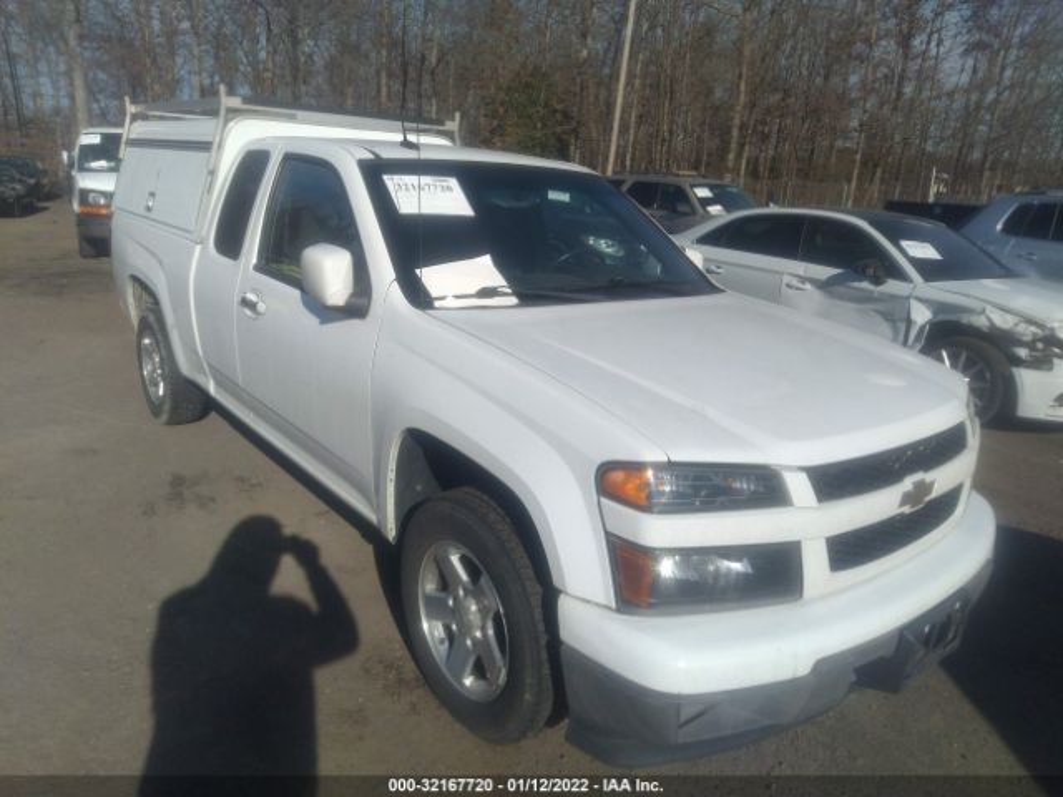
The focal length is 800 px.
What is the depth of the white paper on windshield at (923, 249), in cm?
652.7
